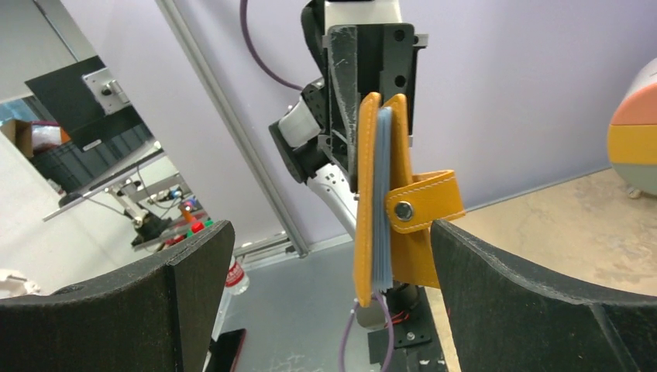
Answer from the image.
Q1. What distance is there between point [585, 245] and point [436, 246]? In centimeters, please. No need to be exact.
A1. roughly 66 cm

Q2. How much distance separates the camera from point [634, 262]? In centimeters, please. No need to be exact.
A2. roughly 56 cm

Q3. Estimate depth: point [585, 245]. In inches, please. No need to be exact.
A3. roughly 25 in

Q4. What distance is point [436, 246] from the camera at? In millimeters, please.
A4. roughly 142 mm

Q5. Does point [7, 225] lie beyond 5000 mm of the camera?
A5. no

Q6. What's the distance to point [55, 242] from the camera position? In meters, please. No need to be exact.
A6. roughly 2.38 m

